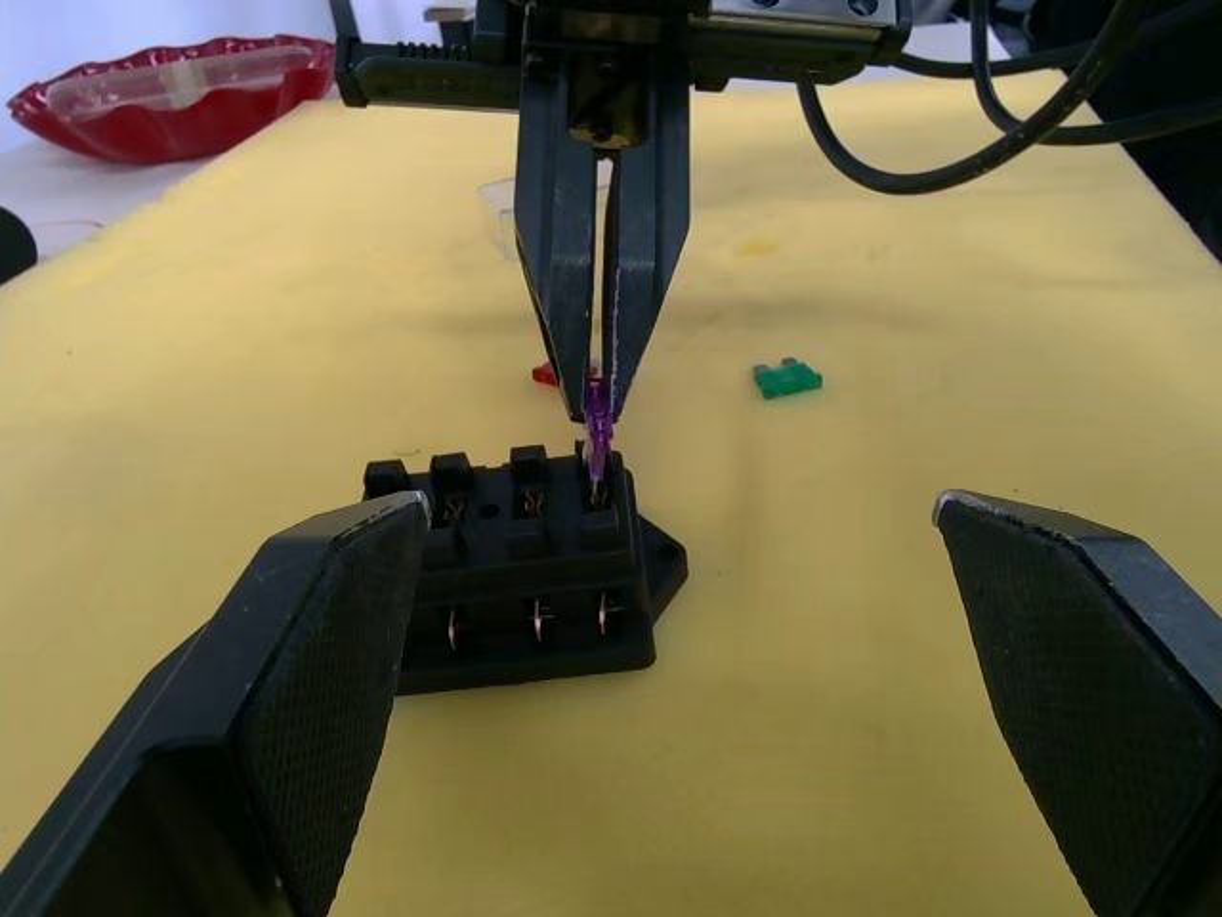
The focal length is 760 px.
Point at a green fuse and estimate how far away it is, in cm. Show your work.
Position in the image: (791, 377)
Endpoints: (756, 382), (815, 371)
Span in pixels = √((815 - 756)² + (382 - 371)²) = 60 px
True span ≈ 1.8 cm
Distance = focal length × true span / span in pixels = 760 × 1.8 / 60 = 22.8 cm
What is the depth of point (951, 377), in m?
0.225
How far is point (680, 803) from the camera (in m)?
0.133
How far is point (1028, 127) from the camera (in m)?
0.201
